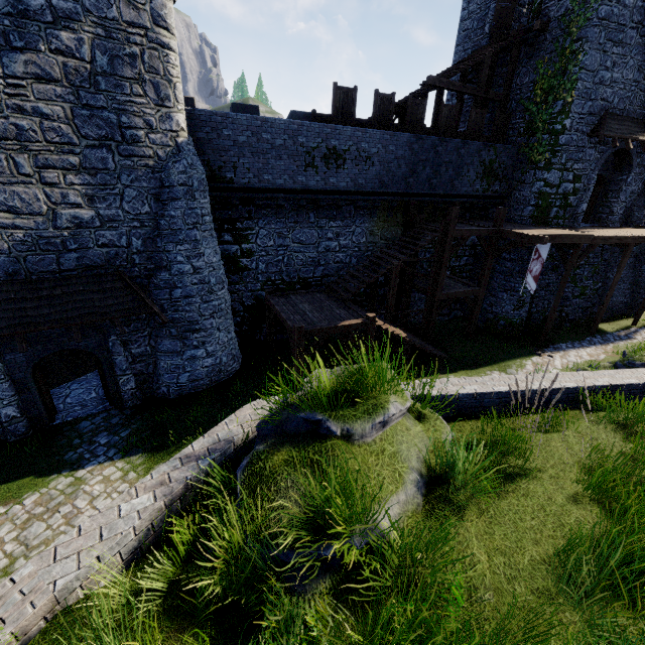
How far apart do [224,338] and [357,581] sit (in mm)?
11169

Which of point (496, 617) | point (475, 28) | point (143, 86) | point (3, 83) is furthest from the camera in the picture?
point (475, 28)

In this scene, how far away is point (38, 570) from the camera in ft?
10.2

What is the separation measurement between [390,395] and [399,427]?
449mm

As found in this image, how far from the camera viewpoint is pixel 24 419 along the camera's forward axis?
10836mm

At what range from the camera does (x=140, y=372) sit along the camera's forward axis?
12531mm

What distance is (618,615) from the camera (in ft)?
8.96

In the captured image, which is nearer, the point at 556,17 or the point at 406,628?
the point at 406,628

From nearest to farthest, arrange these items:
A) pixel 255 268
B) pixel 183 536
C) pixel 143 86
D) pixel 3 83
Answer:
1. pixel 183 536
2. pixel 3 83
3. pixel 143 86
4. pixel 255 268

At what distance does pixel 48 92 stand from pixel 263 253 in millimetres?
8511

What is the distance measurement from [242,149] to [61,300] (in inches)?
327

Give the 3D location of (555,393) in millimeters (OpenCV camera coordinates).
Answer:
(4666, 1421, 6449)

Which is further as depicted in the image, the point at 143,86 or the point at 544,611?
the point at 143,86

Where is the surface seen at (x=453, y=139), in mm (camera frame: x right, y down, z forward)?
(6582, -9226, 16266)

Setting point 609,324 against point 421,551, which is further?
point 609,324

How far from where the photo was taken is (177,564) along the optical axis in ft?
11.1

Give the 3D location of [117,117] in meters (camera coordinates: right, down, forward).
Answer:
(-5.99, -5.99, 9.42)

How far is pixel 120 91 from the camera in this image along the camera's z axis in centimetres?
925

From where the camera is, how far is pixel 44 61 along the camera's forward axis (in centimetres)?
826

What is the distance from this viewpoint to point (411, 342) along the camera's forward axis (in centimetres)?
1434

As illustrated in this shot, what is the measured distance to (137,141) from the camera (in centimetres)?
988

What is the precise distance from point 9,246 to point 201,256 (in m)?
5.16

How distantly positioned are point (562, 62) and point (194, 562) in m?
23.5
